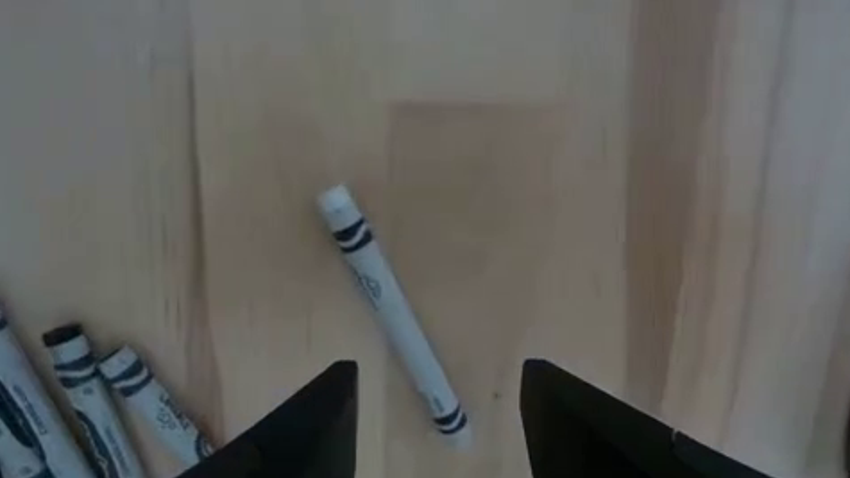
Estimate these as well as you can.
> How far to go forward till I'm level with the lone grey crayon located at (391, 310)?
1.9 in
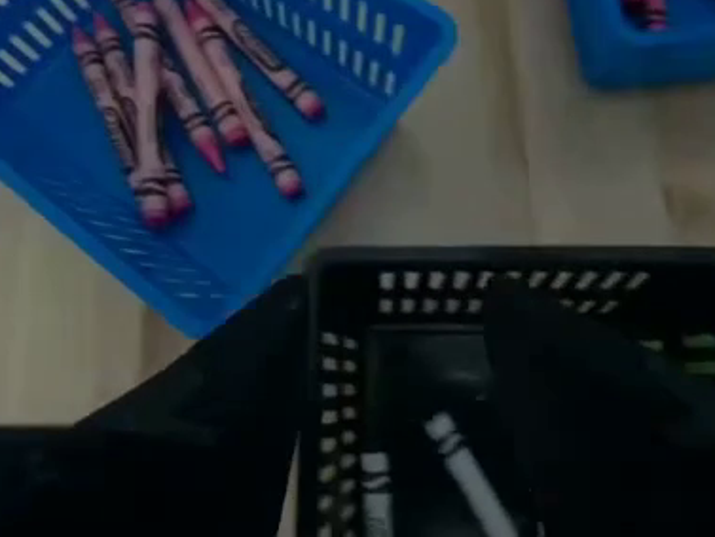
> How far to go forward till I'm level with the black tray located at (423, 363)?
2.9 in
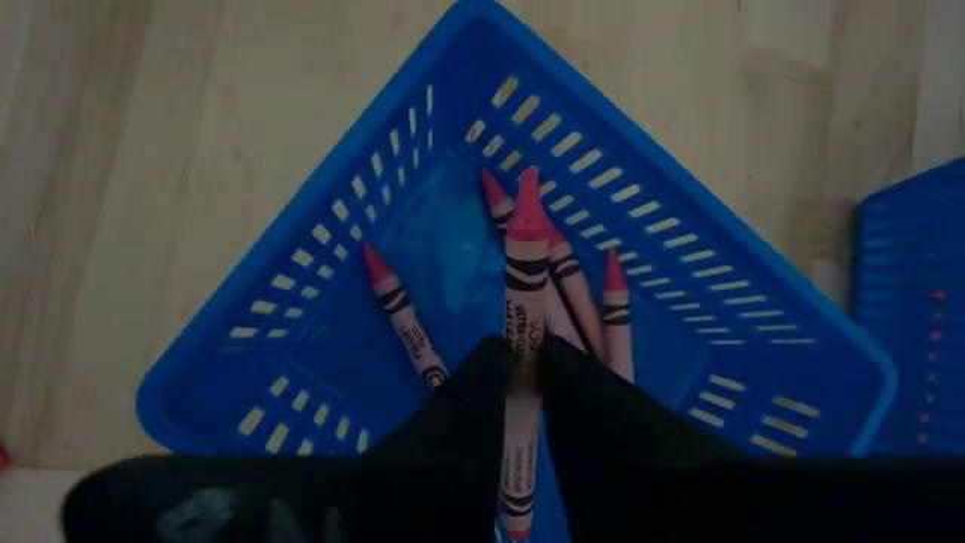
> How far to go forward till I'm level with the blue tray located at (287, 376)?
0.9 in
